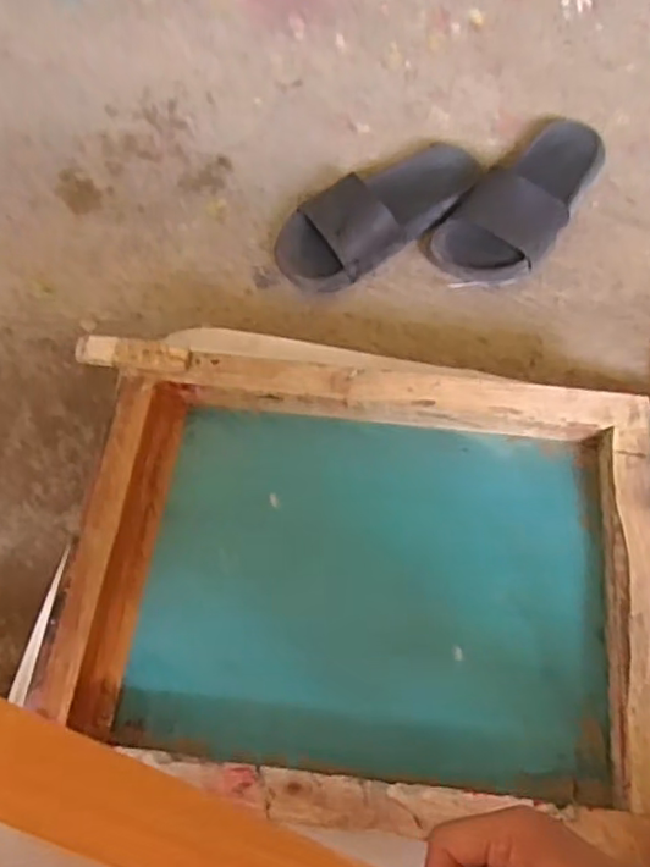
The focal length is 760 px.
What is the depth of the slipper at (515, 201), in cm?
88.2
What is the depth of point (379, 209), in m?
0.852
